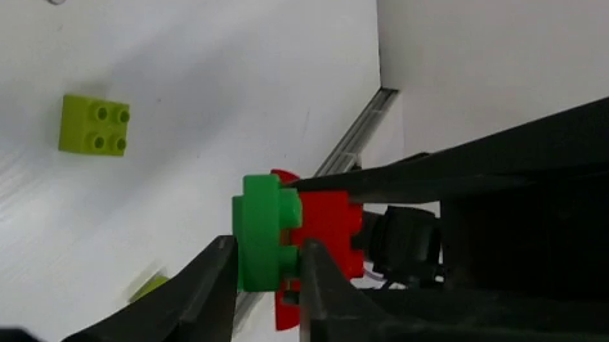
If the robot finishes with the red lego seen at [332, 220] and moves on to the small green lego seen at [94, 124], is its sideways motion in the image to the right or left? left
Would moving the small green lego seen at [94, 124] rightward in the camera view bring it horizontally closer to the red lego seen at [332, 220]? yes
